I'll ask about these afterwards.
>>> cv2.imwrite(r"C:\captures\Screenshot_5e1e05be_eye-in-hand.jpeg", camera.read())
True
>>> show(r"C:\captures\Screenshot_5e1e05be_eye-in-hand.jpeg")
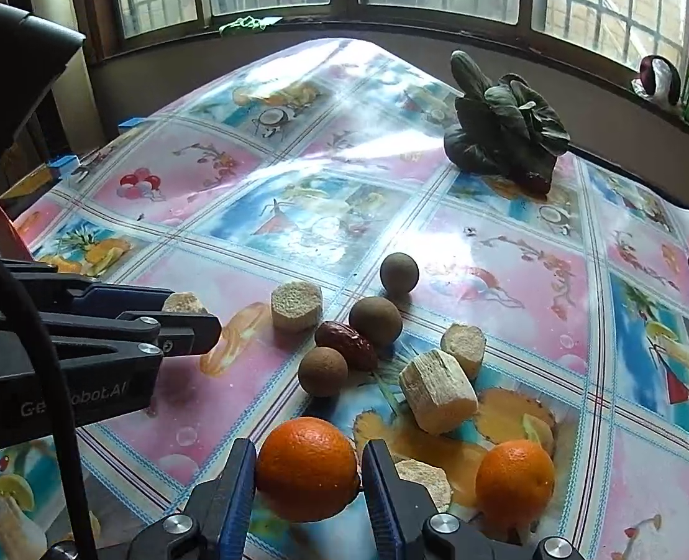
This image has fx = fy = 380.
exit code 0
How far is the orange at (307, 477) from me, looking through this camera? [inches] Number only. 4.0
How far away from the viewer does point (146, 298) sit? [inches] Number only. 6.5
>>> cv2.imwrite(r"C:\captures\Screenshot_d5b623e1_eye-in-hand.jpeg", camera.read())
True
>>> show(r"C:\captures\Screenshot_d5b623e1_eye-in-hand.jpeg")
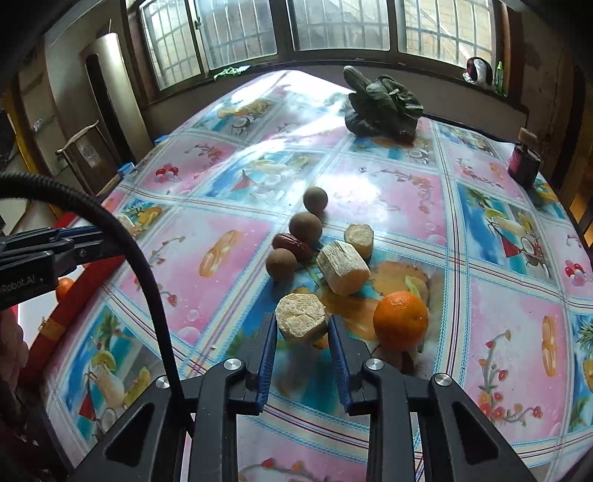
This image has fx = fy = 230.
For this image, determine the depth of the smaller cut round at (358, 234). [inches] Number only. 6.5
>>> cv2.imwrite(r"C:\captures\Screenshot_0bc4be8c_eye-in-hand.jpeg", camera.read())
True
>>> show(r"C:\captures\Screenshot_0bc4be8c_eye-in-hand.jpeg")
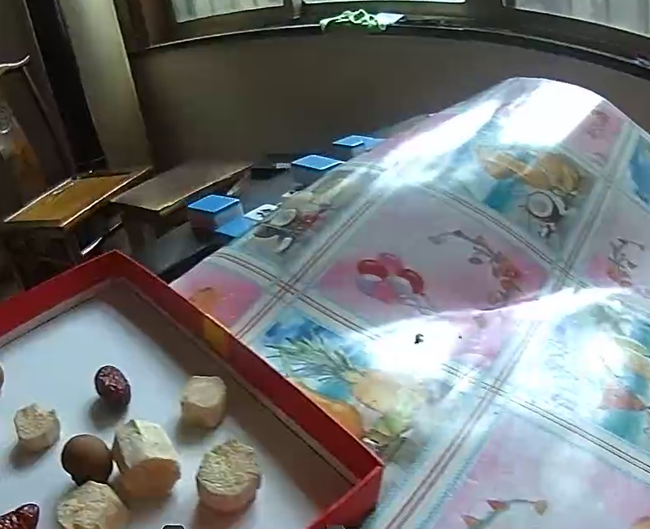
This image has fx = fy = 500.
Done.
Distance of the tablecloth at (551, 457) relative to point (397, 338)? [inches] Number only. 4.6
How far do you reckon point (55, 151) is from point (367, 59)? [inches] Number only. 43.8
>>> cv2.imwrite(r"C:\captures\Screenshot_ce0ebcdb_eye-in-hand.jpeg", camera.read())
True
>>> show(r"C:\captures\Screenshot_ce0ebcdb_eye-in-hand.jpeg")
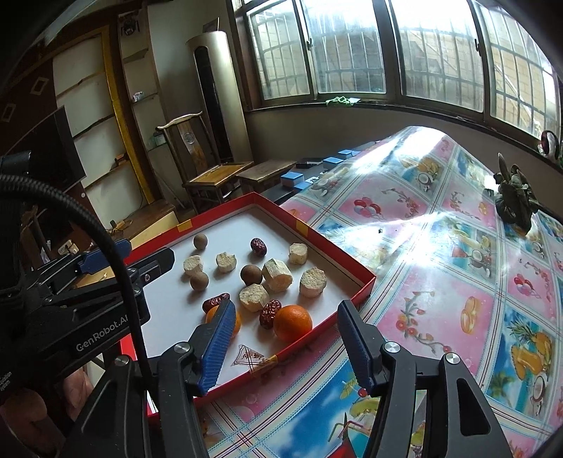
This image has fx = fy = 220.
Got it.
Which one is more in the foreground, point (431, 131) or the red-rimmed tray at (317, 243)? red-rimmed tray at (317, 243)
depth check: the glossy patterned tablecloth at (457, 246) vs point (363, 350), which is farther glossy patterned tablecloth at (457, 246)
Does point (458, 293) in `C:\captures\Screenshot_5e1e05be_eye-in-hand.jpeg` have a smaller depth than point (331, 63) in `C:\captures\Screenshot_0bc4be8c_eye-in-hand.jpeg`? yes
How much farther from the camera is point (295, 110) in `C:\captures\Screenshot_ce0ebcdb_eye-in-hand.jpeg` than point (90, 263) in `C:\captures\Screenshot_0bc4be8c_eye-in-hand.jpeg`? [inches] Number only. 43.3
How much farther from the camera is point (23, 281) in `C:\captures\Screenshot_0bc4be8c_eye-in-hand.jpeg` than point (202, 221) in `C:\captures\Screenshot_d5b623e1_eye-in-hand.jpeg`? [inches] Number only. 50.5
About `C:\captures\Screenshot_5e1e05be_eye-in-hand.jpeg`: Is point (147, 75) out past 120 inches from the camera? no
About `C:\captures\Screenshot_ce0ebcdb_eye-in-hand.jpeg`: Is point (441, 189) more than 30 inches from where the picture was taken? no
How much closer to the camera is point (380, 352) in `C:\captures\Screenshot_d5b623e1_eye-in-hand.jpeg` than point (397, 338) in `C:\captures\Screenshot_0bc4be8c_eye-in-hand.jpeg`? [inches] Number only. 7.0
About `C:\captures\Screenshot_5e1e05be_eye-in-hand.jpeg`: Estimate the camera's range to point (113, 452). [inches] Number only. 5.4
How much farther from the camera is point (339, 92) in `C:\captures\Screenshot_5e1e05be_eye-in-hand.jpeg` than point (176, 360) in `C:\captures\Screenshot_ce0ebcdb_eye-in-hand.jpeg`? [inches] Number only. 14.4
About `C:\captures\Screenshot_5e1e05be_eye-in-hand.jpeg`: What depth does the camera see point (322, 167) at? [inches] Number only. 13.9
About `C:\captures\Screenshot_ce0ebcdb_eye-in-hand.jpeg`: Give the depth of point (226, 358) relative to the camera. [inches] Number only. 7.2
